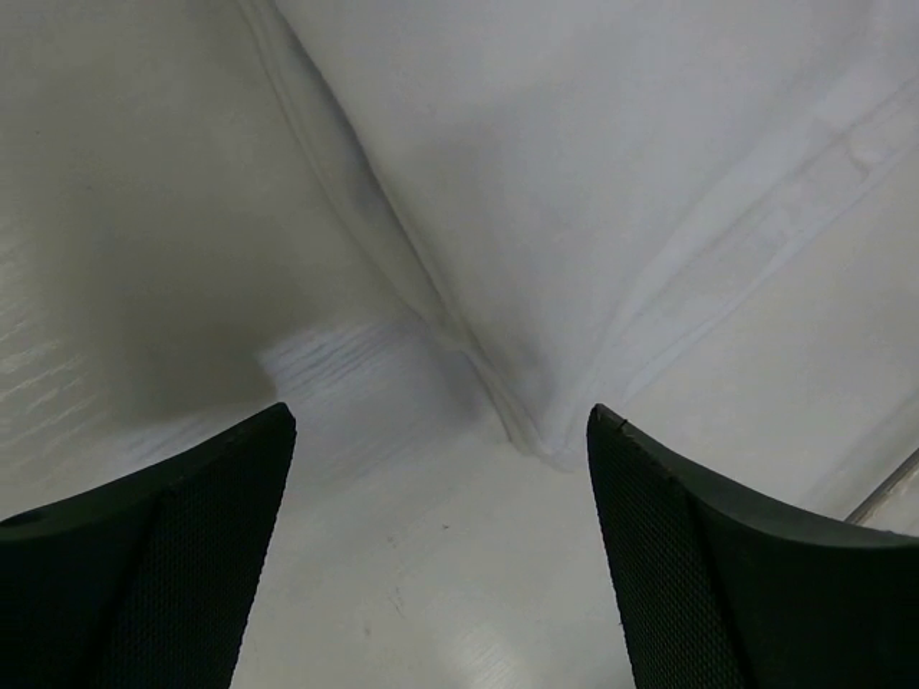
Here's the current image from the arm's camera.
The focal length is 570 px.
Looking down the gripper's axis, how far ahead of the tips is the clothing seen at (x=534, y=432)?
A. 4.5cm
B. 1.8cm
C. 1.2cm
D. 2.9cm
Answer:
D
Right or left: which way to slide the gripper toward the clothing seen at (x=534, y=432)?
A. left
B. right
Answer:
B
